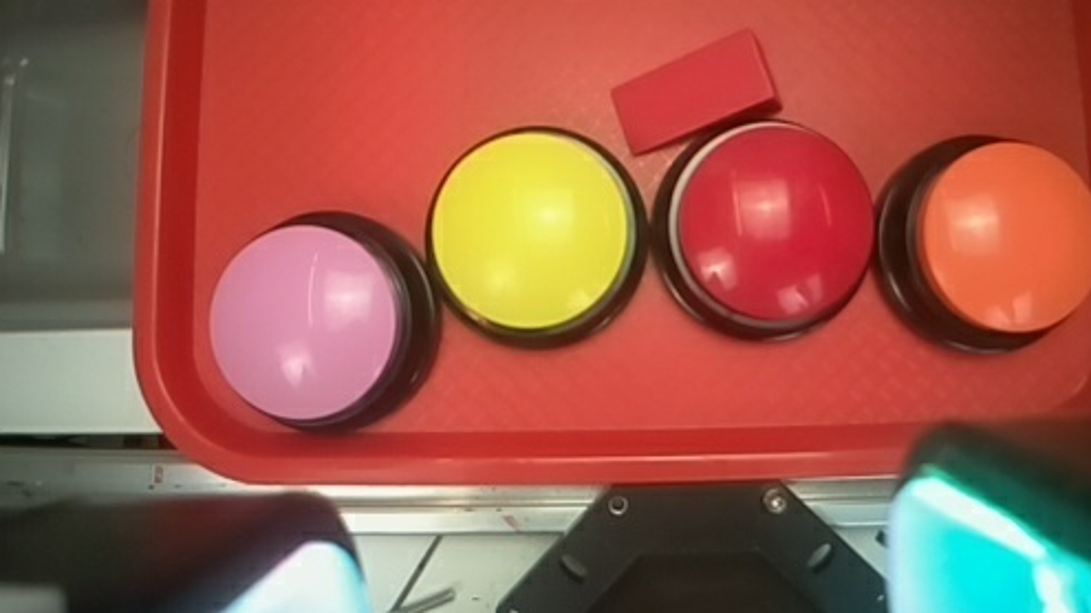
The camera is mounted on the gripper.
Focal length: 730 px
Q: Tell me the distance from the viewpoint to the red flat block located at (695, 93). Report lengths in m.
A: Roughly 0.290 m from the viewpoint.
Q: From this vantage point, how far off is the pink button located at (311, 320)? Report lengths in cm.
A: It's roughly 25.5 cm from the lens.
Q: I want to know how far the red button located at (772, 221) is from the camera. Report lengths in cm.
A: It's 26.5 cm away.
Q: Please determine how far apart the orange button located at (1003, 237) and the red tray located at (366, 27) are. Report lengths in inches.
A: Estimated: 10.5 in.
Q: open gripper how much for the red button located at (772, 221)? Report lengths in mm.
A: 78 mm wide.
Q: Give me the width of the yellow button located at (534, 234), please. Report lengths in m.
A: I'd say 0.079 m.
